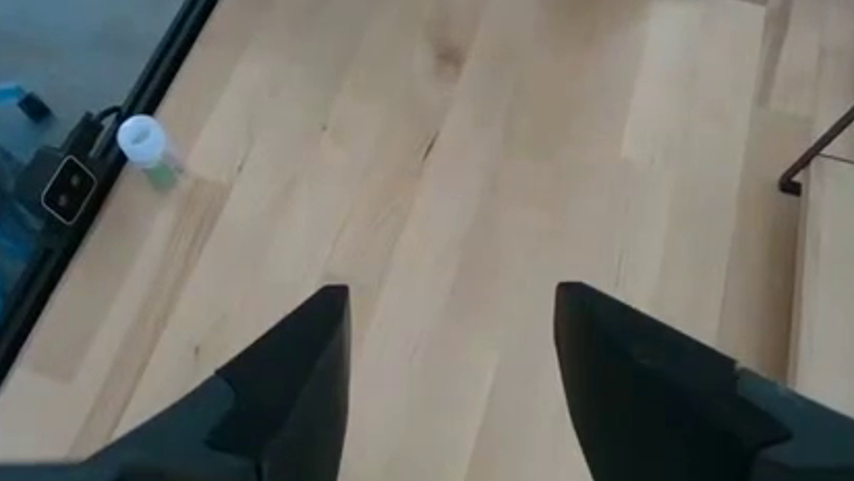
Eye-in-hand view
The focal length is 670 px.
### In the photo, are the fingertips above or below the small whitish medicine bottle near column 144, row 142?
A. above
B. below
B. below

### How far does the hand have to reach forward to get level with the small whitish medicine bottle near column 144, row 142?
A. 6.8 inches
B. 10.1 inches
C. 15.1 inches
C. 15.1 inches

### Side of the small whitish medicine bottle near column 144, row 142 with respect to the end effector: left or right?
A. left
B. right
A. left

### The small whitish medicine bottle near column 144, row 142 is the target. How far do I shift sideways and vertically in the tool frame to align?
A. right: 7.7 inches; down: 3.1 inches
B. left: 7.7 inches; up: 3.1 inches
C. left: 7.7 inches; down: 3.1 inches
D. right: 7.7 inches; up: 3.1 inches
C. left: 7.7 inches; down: 3.1 inches

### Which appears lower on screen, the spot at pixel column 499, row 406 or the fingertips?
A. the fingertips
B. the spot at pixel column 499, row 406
B. the spot at pixel column 499, row 406

